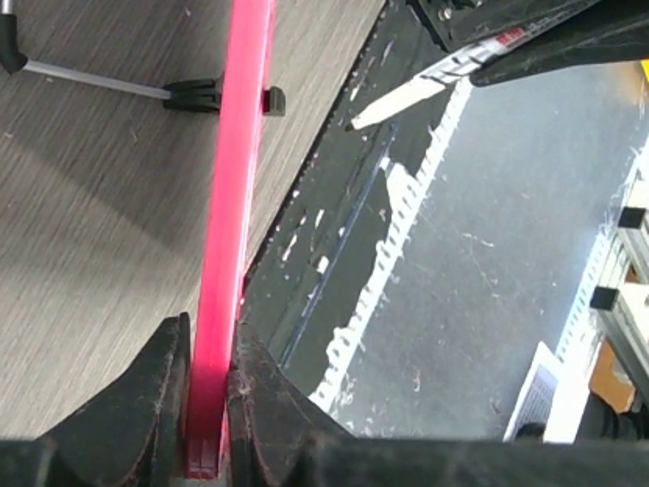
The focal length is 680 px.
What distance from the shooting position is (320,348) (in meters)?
0.488

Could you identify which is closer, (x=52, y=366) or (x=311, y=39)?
(x=52, y=366)

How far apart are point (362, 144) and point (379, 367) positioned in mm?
177

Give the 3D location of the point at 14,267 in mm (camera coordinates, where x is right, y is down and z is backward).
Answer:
(-148, 12, -305)

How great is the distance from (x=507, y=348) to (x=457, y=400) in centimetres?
9.7

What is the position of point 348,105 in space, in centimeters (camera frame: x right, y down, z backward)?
(1.5, -9.7, -48.3)

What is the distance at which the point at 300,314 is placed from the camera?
46.7cm

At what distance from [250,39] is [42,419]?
281 mm

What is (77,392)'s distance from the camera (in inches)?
13.34

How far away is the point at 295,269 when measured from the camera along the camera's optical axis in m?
0.459

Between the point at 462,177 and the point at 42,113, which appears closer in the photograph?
the point at 42,113

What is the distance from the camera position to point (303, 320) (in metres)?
0.469

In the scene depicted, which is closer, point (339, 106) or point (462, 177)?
point (339, 106)

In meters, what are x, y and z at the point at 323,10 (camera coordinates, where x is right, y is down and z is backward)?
(-0.002, -0.154, -0.453)

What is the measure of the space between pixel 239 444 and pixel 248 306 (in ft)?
1.167

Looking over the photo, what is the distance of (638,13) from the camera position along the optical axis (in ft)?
0.753

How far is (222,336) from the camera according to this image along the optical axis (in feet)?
0.362

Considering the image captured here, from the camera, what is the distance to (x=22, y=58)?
11.58 inches

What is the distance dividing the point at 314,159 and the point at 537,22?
0.228 metres

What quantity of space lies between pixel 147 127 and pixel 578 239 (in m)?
0.595

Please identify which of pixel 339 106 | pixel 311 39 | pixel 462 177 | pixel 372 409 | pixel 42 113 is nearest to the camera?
pixel 42 113

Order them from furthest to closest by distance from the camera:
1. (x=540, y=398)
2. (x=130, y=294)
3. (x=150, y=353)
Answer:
1. (x=540, y=398)
2. (x=130, y=294)
3. (x=150, y=353)

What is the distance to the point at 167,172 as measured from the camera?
14.51 inches
